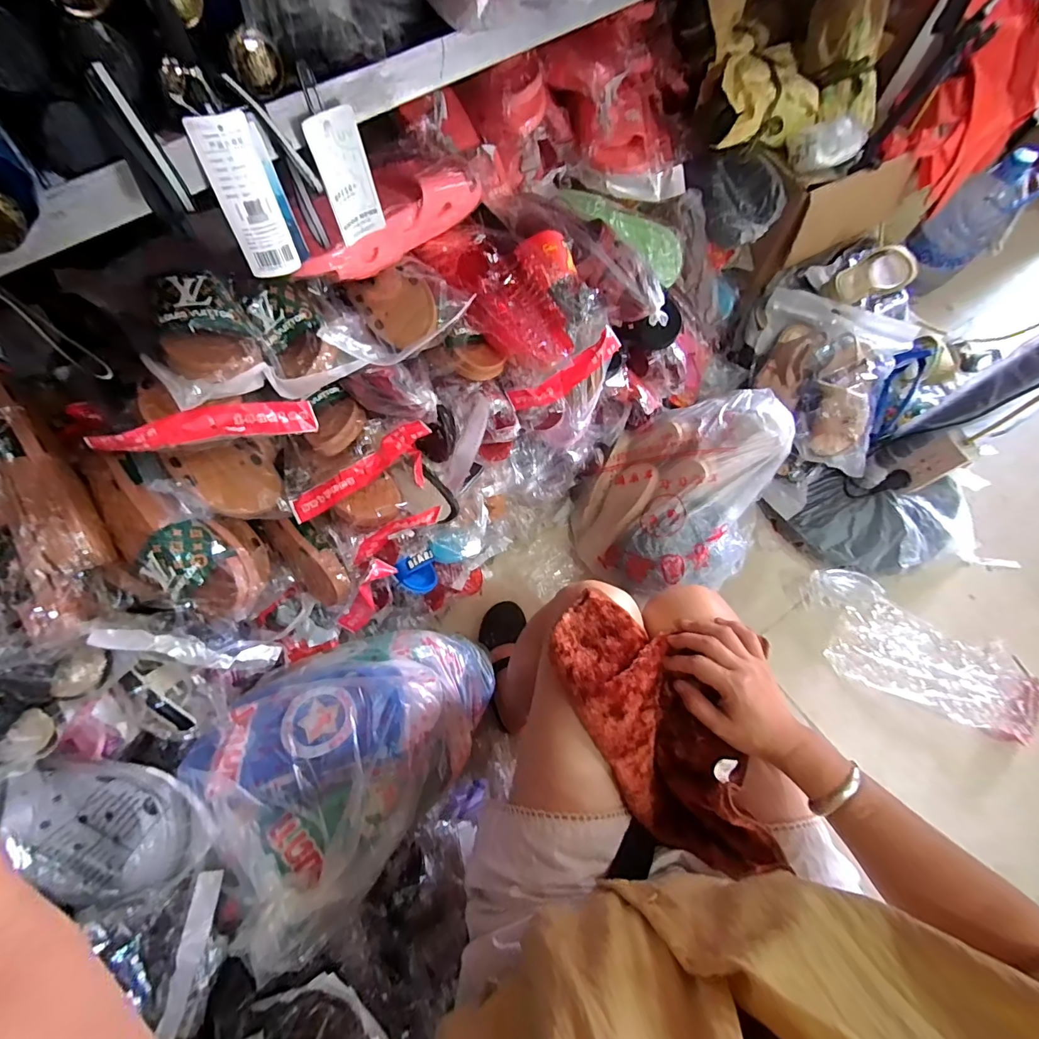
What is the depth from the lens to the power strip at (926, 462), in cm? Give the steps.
Edge pixels: (886, 485), (969, 443)
True size across the line of sight ≈ 15.7 cm
Apparent size = √((969 − 886)² + (485 − 443)²) = 93 px
Focal length ≈ 450 px
Distance = focal length × true size / apparent size = 450 × 15.7 / 93 = 76.0 cm
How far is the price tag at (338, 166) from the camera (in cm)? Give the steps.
Edge pixels: (323, 110), (370, 234)
True size across the line of sight ≈ 10.5 cm
Apparent size = √((370 − 323)² + (234 − 110)²) = 133 px
Distance = focal length × true size / apparent size = 450 × 10.5 / 133 = 35.5 cm
